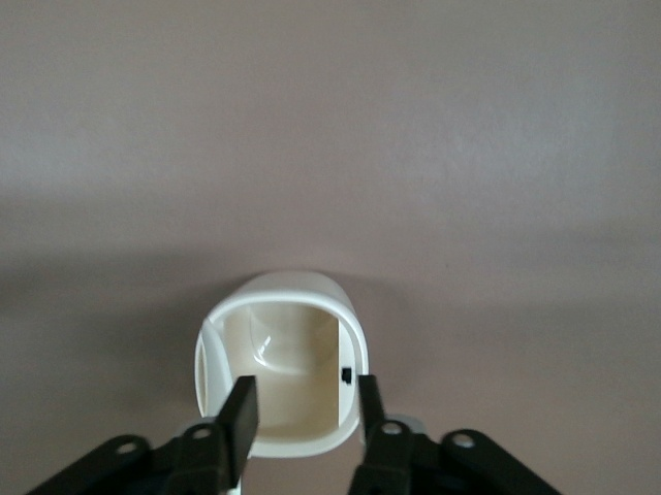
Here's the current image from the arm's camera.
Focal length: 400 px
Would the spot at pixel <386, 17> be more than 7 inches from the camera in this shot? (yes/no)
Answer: yes
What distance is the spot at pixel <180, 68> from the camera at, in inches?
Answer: 15.4 inches
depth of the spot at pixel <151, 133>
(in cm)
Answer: 40.1 centimetres
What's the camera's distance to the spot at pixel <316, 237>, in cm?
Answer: 41.6 centimetres
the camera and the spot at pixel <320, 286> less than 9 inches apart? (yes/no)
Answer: no
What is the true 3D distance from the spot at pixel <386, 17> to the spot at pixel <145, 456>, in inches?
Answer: 16.3 inches
